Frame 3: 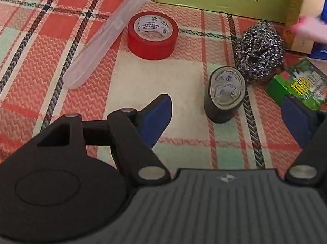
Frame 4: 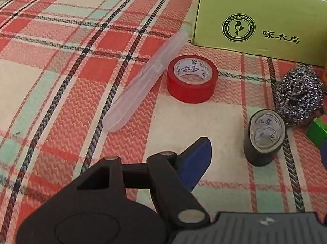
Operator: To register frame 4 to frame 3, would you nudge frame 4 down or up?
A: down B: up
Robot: B
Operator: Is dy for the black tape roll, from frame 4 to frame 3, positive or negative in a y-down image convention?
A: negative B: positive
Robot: A
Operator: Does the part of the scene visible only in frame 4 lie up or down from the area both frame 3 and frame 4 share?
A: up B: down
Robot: A
